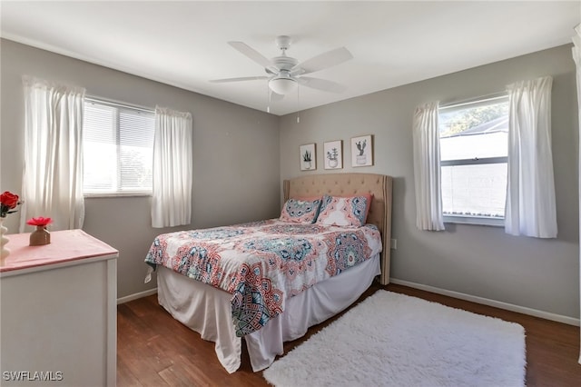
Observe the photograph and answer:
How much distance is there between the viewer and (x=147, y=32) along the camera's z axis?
2.12 meters

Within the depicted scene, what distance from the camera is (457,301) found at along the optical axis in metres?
2.85

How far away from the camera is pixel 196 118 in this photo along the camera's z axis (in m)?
3.47

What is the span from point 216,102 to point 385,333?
3389mm

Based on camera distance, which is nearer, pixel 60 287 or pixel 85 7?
pixel 60 287

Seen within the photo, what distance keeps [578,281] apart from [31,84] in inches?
198

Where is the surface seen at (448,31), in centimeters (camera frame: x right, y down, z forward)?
(127, -131, 214)

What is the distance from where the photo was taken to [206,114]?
3582 mm

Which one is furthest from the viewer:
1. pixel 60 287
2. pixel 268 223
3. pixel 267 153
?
pixel 267 153

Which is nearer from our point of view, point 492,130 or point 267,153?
point 492,130

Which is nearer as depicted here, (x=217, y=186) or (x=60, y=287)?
(x=60, y=287)

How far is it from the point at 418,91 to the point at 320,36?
63.9 inches

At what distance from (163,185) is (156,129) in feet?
2.12

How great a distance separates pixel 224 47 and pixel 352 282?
8.40 feet

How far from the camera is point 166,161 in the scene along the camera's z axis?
3076 mm

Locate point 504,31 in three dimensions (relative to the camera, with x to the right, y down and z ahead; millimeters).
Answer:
(1740, -1319, 2158)

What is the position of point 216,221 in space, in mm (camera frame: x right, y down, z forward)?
(-1030, 385, 3691)

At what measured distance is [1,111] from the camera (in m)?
2.18

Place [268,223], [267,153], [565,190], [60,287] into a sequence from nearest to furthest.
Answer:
[60,287], [565,190], [268,223], [267,153]

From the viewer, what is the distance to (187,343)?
2.09 metres

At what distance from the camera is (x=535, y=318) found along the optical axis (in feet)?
8.09

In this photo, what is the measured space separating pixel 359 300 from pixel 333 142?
7.17 ft

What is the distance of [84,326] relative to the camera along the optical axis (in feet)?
3.85
